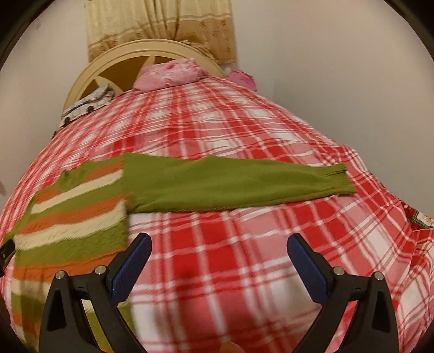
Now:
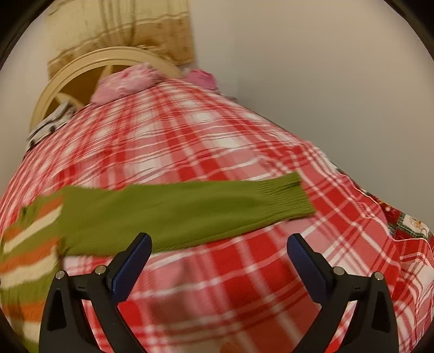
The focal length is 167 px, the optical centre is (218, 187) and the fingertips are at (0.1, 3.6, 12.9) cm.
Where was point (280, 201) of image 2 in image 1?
[334, 181]
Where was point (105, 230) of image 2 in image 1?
[186, 190]
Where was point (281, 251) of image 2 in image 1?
[337, 213]
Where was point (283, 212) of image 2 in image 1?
[337, 188]
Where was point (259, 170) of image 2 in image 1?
[314, 160]
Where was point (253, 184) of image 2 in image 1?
[313, 168]
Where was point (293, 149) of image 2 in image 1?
[337, 149]
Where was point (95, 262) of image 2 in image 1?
[173, 217]
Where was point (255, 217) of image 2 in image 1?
[318, 188]
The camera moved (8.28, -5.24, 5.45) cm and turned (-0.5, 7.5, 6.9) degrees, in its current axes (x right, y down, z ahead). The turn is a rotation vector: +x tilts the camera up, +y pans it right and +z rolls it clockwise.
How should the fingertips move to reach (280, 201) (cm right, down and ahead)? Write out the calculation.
Match in image 1: (334, 181)
Lens distortion: too large to triangulate
Estimated depth: about 20.9 cm
Right of the camera: about 8.2 cm
Down from the camera: about 1.8 cm
Offset = (right, down, depth) - fingertips = (8.2, 1.8, 20.9) - (0.1, 3.6, 12.9) = (8.1, -1.8, 8.0) cm
Is that point where the fingertips would close? no
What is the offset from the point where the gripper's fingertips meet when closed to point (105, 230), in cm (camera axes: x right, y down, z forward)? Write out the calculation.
Match in image 1: (186, 190)
Lens distortion: too large to triangulate
Estimated depth: about 19.4 cm
Right of the camera: about -16.3 cm
Down from the camera: about 6.2 cm
Offset = (right, down, depth) - fingertips = (-16.3, 6.2, 19.4) - (0.1, 3.6, 12.9) = (-16.4, 2.6, 6.5) cm
Is that point where the fingertips would close? no
